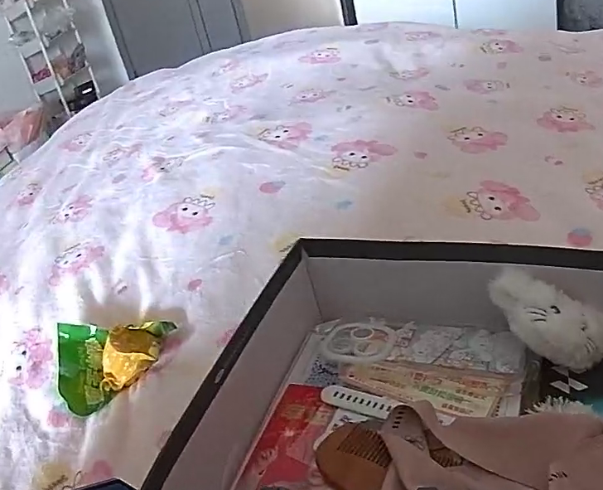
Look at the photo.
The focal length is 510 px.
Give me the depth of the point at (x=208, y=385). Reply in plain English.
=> Relative to the camera, the point at (x=208, y=385) sits at a depth of 287 mm.
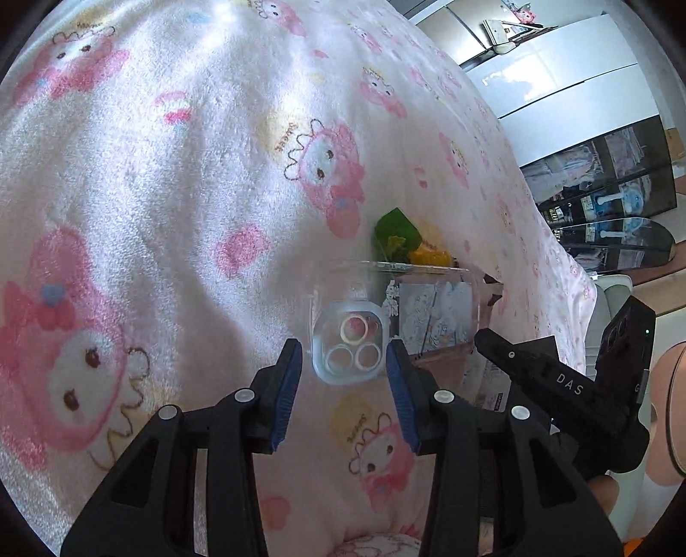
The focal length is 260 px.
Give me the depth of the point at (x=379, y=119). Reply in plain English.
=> Relative to the camera, the point at (x=379, y=119) sits at a depth of 227 mm.
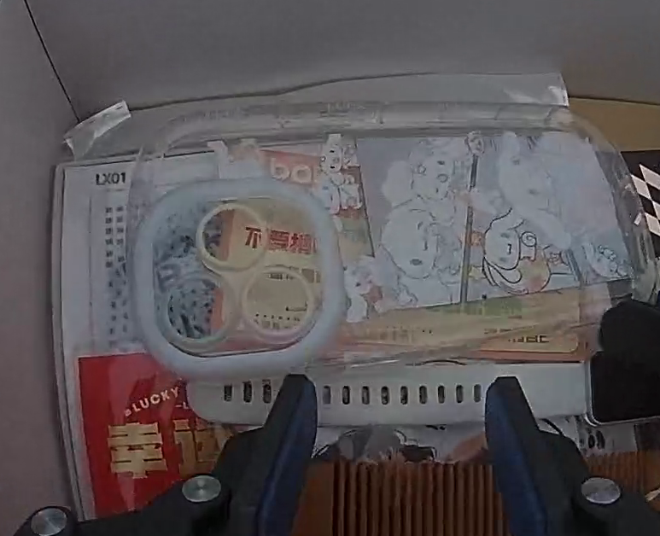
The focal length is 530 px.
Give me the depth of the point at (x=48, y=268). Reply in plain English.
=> Relative to the camera, the point at (x=48, y=268) sits at a depth of 135 mm.
